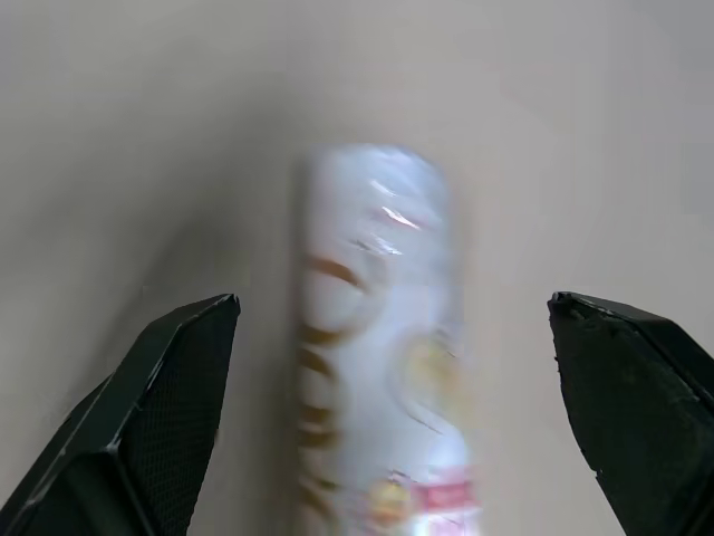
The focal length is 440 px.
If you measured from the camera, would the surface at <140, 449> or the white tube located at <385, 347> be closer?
the surface at <140, 449>

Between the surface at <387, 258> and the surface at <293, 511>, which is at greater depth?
the surface at <387, 258>

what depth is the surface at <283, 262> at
about 0.139 metres

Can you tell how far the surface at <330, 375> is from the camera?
about 0.131 metres

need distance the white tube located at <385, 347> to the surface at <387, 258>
about 0.031 metres

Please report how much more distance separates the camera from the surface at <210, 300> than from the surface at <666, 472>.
about 0.027 metres

